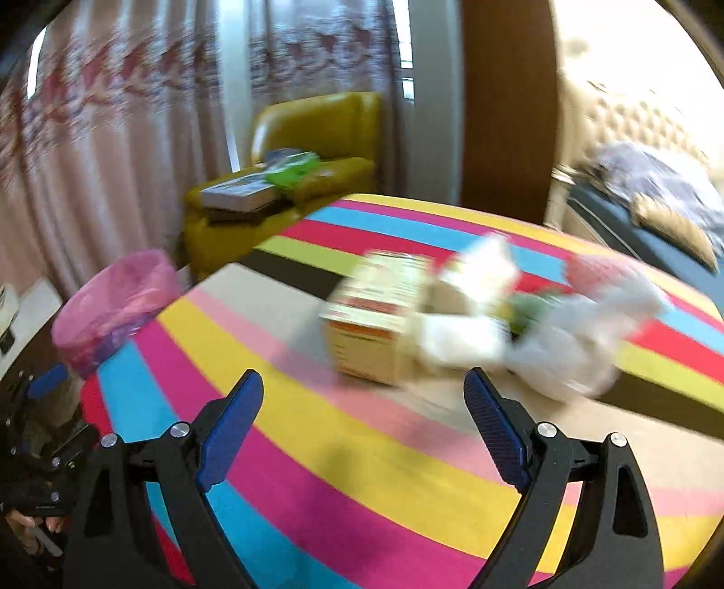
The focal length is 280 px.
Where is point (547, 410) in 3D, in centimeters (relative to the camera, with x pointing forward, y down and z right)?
(15.3, 7.7, 12.7)

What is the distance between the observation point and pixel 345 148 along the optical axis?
4.452 ft

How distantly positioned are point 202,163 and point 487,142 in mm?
1522

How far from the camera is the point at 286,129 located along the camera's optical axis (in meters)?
1.374

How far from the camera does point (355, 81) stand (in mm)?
1363

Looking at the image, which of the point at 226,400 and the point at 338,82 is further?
the point at 338,82

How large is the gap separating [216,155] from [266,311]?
63.04 inches

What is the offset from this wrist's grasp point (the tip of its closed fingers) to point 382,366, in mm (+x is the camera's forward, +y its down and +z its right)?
(48, 7, 10)

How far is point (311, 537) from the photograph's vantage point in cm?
10.8

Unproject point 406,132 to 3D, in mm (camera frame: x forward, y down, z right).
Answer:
(1466, -1008, 249)

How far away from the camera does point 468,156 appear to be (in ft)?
2.027

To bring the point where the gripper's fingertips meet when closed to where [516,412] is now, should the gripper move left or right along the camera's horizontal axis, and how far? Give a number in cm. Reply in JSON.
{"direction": "right", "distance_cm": 4.9}

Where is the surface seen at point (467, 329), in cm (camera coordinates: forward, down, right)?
(18.3, 2.0, 7.0)

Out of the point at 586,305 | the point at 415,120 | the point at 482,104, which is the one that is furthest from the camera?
the point at 415,120

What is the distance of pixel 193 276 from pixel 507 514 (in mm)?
1596

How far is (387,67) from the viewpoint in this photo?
1233mm

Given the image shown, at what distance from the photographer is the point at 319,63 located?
132.9cm

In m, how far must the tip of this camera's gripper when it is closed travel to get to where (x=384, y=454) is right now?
0.060

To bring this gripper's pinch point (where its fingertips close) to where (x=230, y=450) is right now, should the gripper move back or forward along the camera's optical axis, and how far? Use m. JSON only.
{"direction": "back", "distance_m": 0.054}

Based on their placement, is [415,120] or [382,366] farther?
[415,120]

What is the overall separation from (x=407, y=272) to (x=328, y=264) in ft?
0.458

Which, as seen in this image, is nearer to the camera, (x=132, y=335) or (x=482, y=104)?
(x=132, y=335)

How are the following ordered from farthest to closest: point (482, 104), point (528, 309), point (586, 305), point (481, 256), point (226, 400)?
point (482, 104), point (481, 256), point (528, 309), point (586, 305), point (226, 400)

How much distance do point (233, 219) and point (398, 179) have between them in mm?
1066

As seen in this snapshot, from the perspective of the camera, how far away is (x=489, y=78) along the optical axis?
46.9cm

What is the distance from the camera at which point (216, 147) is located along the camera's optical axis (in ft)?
4.310

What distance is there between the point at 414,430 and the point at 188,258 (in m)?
1.639
